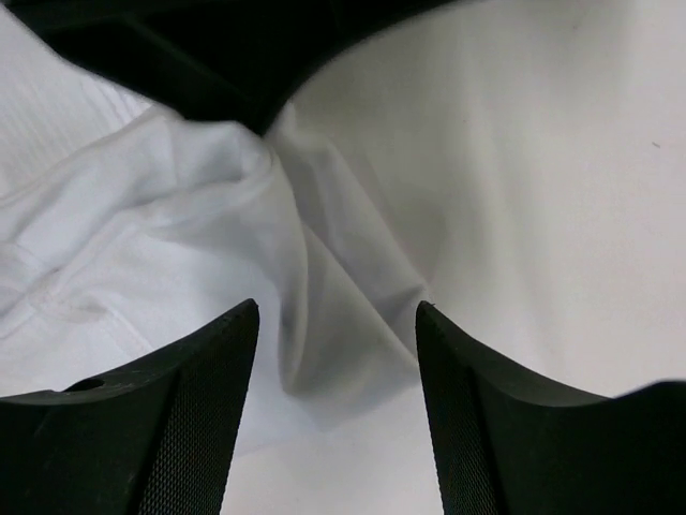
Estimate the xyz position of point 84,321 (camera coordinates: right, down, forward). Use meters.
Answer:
(-0.120, 0.030, 0.186)

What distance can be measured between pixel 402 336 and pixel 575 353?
0.103m

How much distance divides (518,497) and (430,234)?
140mm

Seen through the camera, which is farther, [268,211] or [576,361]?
[576,361]

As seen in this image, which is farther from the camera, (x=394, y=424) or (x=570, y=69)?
(x=394, y=424)

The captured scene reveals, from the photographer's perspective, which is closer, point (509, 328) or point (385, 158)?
point (385, 158)

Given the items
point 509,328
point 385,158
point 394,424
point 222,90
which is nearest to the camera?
point 222,90

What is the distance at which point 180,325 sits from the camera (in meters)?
0.186

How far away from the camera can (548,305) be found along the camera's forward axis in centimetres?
21.5

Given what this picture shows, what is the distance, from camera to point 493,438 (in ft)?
0.215

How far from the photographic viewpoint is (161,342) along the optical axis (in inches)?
7.57

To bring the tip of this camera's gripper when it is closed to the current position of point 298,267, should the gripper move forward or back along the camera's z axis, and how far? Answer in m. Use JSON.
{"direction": "forward", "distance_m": 0.025}

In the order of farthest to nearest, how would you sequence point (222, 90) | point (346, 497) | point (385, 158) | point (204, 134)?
point (346, 497)
point (385, 158)
point (204, 134)
point (222, 90)

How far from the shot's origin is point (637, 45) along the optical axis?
0.158 meters

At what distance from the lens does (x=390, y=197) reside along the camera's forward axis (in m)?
0.186

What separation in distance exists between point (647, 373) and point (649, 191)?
0.116m

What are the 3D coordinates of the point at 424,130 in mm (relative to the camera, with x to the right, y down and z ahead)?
(30, -51, 172)

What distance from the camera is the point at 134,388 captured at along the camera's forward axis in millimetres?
71

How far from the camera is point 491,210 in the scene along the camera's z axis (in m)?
0.189

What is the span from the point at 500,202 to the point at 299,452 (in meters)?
0.195

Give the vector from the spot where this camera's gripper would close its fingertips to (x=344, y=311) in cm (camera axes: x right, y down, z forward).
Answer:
(0.2, 0.7, 4.2)

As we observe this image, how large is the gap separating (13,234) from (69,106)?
0.057 metres

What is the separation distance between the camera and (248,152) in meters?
0.155

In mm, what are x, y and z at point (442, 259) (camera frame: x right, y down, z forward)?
(43, 2, 201)

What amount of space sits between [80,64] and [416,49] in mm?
113

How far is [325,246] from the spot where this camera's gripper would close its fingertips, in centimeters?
4.1

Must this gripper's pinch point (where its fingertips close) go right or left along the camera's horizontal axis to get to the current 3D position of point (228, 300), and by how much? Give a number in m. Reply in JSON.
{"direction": "left", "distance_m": 0.047}
